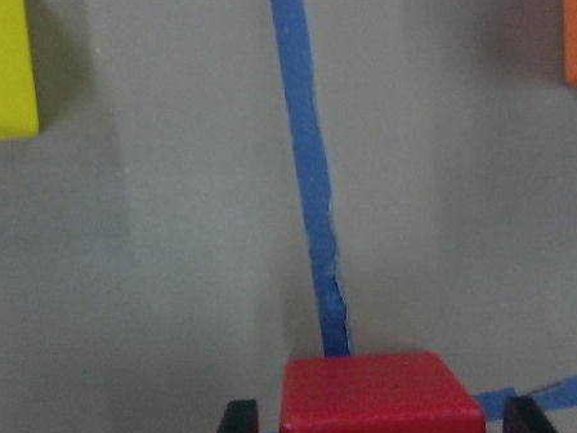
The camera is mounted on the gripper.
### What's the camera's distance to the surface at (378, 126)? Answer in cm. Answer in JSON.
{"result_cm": 19.7}

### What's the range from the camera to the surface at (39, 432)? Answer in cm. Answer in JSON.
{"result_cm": 20.5}

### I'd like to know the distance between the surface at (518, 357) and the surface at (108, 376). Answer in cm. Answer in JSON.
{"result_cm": 13.9}

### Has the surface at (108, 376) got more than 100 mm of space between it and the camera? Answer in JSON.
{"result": true}

